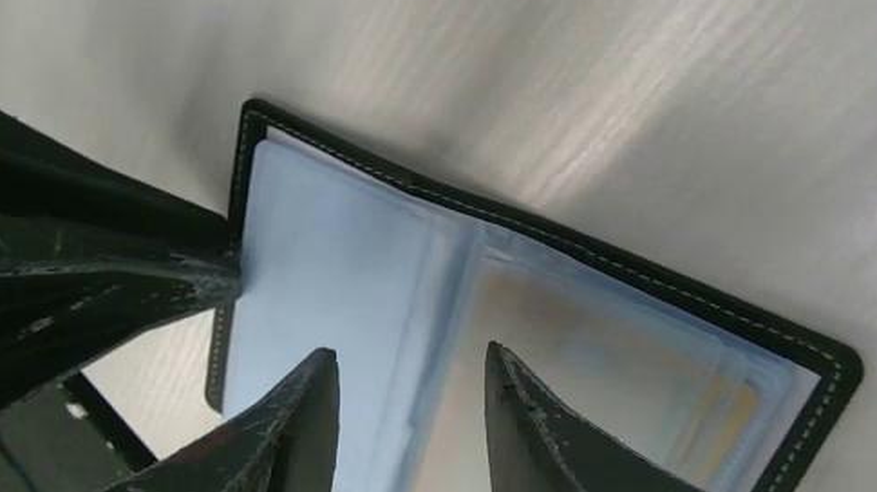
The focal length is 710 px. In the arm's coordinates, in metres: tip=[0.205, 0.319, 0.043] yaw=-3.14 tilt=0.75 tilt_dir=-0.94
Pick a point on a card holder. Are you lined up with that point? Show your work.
Card holder: pixel (391, 268)
Spot straight below the gripper: (467, 322)
Offset right in the picture ≈ -0.021 m
Offset up in the picture ≈ 0.010 m
Picture right, in the arm's axes = (cos(yaw), sin(yaw)) = (cos(-3.14), sin(-3.14)) = (-1.000, -0.002)
Picture up, in the arm's axes = (-sin(yaw), cos(yaw)) = (0.002, -1.000)
Move = offset right × picture right + offset up × picture up = -0.021 × (-1.000, -0.002) + 0.010 × (0.002, -1.000) = (0.021, -0.010) m
Goal = tip + move = (0.205, 0.319) + (0.021, -0.010) = (0.226, 0.309) m
Length of the move = √(0.021² + (-0.010)²) = 0.023 m
Lined up (within 0.02 m)? 0.023 ≥ 0.02, so no
